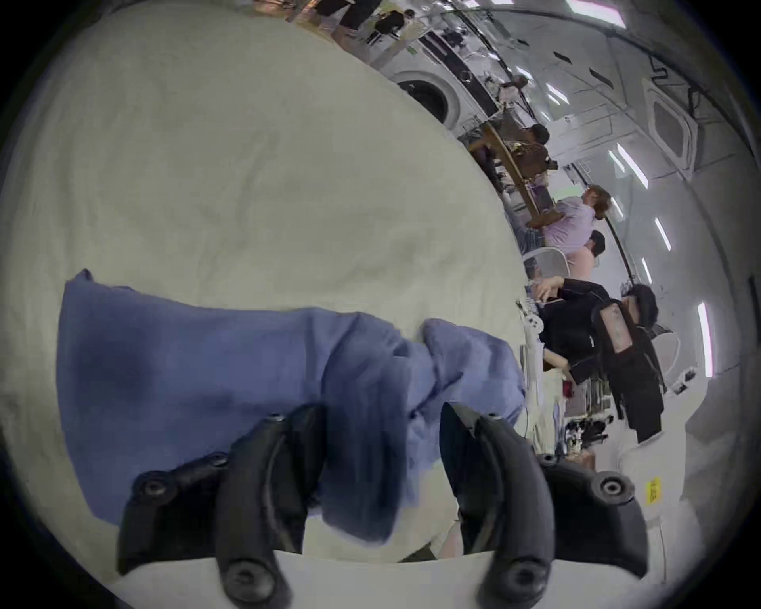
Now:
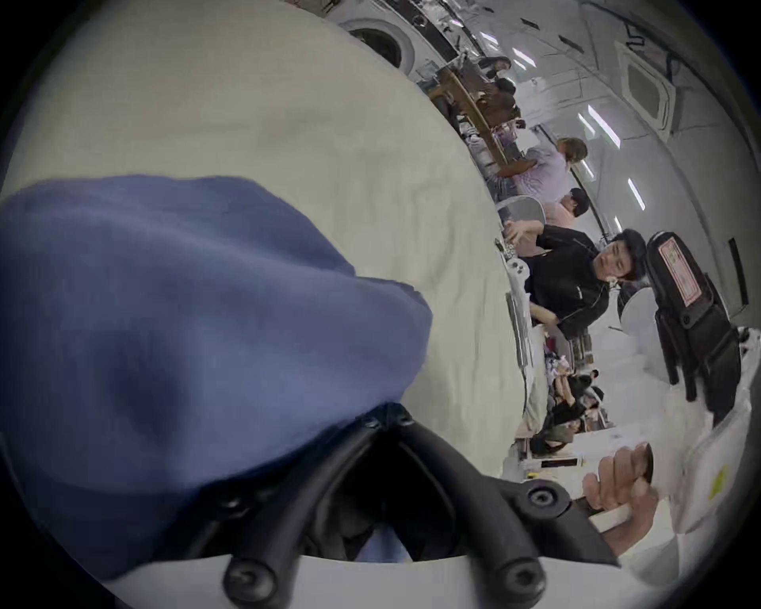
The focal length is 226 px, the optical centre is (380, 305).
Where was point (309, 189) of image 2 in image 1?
[420, 305]
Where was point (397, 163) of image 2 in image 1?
[455, 263]
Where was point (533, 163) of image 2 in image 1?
[560, 216]
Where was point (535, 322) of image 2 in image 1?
[549, 367]
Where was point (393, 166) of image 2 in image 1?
[453, 268]
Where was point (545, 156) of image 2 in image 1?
[572, 209]
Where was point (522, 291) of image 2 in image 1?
[536, 342]
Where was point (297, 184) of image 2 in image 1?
[416, 303]
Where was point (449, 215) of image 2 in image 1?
[483, 293]
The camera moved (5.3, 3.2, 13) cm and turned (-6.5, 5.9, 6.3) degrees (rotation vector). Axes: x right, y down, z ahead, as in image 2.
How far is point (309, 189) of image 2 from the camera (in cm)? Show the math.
Match in image 1: (420, 305)
Lens distortion: too large to triangulate
Depth ~ 10.7 cm
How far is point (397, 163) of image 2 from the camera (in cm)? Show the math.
Match in image 1: (455, 263)
Lens distortion: too large to triangulate
Depth ~ 20.0 cm
